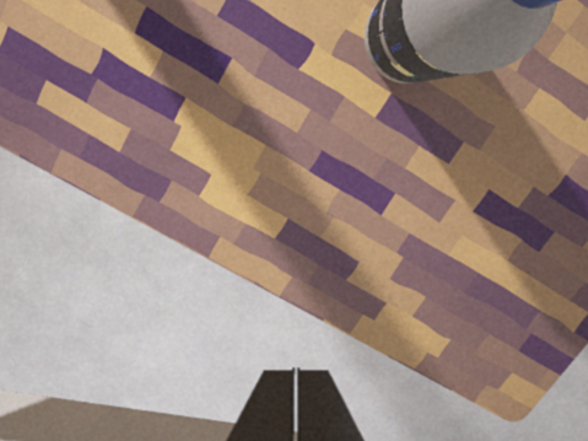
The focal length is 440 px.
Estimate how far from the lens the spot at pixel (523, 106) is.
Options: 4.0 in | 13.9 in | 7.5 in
13.9 in

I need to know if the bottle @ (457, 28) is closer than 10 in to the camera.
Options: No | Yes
Yes

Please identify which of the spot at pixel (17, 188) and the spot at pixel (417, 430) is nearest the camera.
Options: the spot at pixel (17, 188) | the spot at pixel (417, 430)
the spot at pixel (17, 188)

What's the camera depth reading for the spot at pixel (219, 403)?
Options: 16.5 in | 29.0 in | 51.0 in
16.5 in

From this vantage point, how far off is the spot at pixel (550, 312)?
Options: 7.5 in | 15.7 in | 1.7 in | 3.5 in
15.7 in

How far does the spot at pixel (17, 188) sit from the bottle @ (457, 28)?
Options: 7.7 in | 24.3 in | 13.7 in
13.7 in

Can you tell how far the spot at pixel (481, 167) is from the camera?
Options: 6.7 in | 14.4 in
14.4 in

